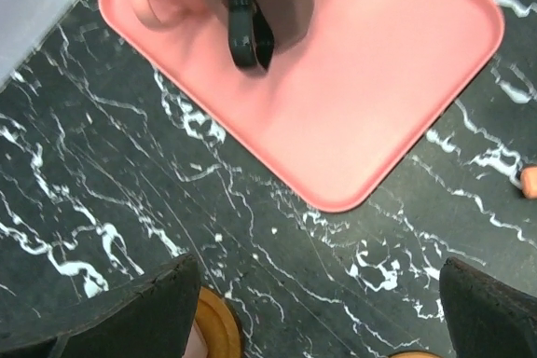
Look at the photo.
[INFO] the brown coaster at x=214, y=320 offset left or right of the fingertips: 8.8 cm left
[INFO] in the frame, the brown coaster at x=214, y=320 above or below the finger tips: below
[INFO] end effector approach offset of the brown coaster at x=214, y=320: 6.2 cm
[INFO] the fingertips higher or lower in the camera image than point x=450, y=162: lower
